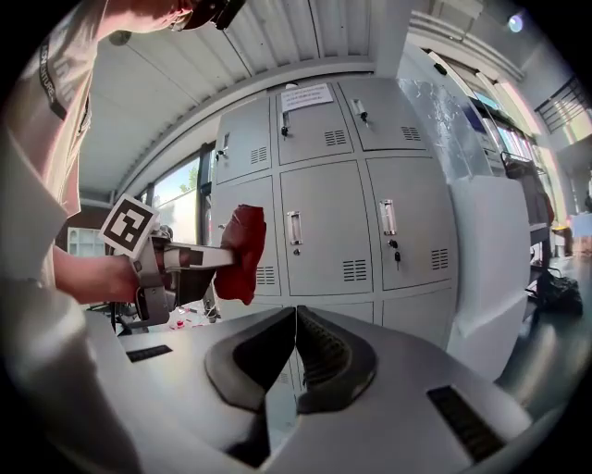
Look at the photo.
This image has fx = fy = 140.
the slotted vent near (x=355, y=270) z-depth: 39.1 centimeters
pixel (x=186, y=131) camera range: 119.4 centimeters
the handle near (x=387, y=218) depth: 37.4 centimeters
farther from lens, pixel (x=224, y=174) or pixel (x=351, y=116): pixel (x=224, y=174)
true distance pixel (x=422, y=209) to the slotted vent near (x=355, y=270): 28.8 centimeters
sensor-to-pixel (x=375, y=234) distance: 38.2 centimeters
pixel (x=422, y=209) distance from viewpoint: 34.7 centimeters
range to pixel (x=405, y=318): 34.4 centimeters
